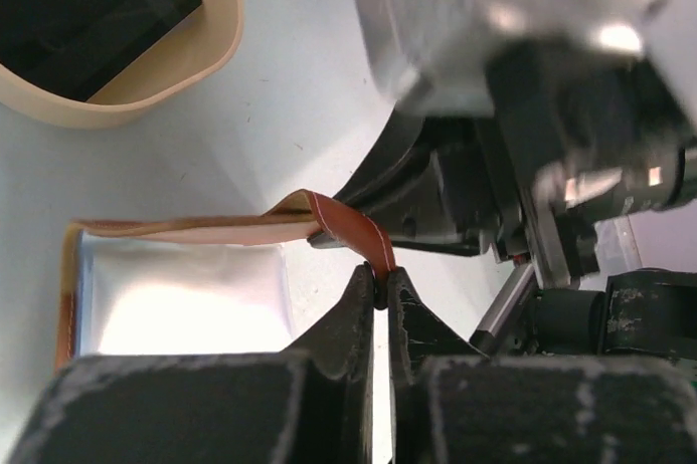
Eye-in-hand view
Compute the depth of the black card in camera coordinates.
Looks like 16.6cm.
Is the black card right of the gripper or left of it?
From what I can see, left.
